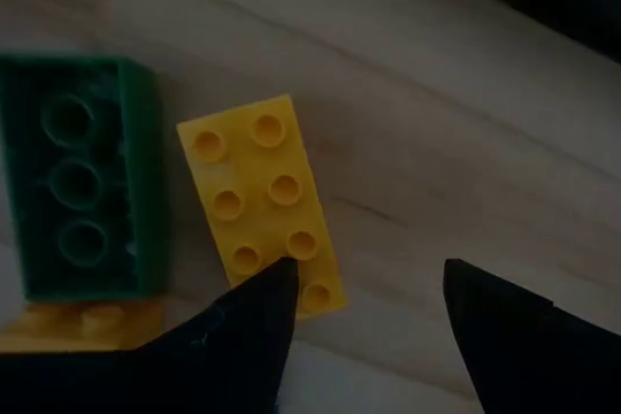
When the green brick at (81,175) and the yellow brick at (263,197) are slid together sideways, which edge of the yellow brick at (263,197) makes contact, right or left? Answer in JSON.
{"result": "left"}

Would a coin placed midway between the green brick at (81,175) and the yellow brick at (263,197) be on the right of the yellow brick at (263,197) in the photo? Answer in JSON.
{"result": "no"}

